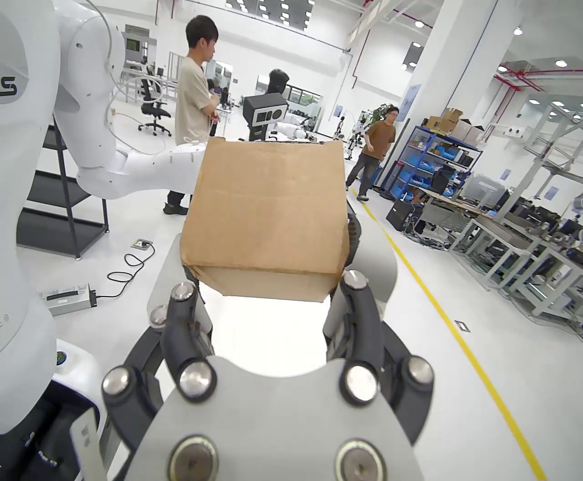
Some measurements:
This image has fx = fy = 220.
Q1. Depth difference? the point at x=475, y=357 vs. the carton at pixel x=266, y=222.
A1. 1.54 metres

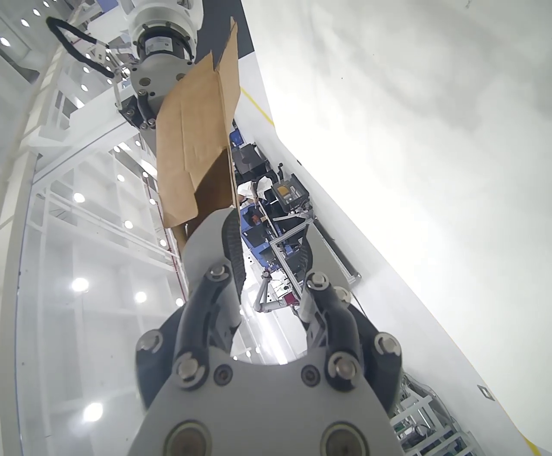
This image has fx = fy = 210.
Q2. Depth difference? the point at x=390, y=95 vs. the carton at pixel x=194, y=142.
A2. 0.09 metres

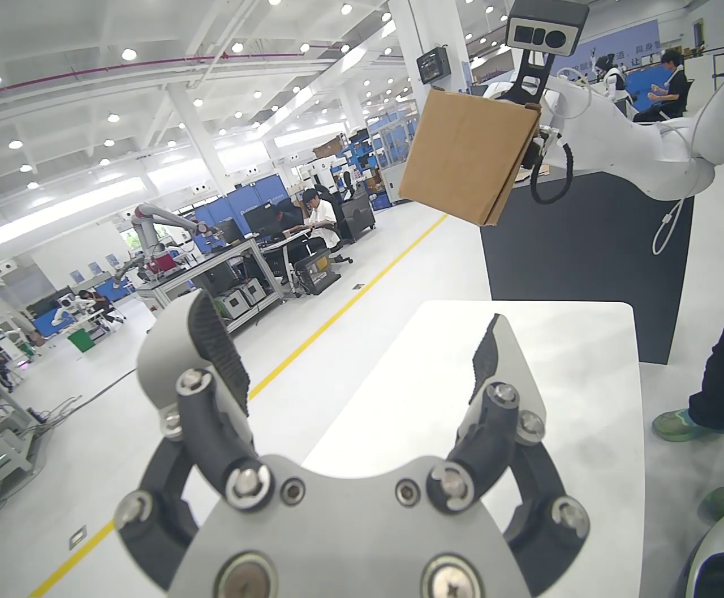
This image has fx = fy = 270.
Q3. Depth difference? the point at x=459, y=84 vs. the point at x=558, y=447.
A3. 4.11 metres

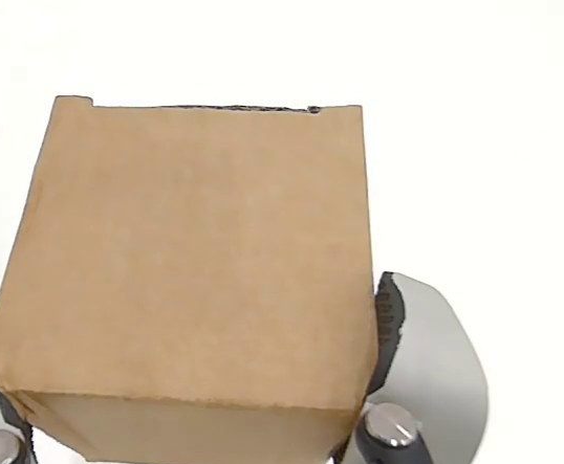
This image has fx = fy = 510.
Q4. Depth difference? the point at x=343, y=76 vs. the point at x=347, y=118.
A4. 0.23 metres

